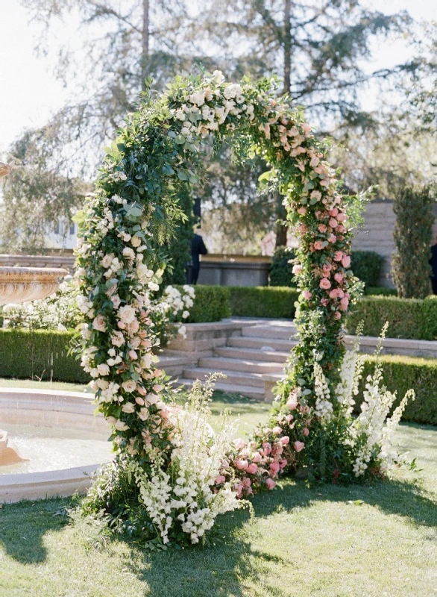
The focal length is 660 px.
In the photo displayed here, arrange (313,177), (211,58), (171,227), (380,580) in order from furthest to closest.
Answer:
(211,58) → (313,177) → (171,227) → (380,580)

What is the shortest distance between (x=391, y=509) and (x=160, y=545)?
1.77 metres

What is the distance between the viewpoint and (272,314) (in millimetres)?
13570

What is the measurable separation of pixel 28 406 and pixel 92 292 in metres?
3.09

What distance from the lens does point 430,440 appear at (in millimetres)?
6715

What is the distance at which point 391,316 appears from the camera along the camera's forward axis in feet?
31.6

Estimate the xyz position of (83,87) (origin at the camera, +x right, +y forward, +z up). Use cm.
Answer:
(-354, 1725, 552)

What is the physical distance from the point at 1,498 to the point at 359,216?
341 cm

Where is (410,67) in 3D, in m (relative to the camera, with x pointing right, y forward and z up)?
(4.91, 16.84, 5.90)

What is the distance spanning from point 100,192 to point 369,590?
2.63 meters

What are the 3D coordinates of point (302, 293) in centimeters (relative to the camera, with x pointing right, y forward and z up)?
(70, 550, 4)

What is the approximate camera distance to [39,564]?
3.38 meters

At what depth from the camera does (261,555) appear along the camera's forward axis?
369 centimetres

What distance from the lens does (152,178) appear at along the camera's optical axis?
3.90m

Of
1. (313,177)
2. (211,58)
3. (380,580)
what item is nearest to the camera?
(380,580)

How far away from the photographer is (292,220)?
540 cm

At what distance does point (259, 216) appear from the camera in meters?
17.3

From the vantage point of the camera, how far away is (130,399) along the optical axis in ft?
12.8

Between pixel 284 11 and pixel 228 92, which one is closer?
pixel 228 92

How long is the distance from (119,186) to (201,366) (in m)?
6.18

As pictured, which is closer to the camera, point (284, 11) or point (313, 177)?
point (313, 177)

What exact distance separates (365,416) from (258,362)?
447 centimetres

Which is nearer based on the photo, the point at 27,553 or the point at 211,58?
the point at 27,553
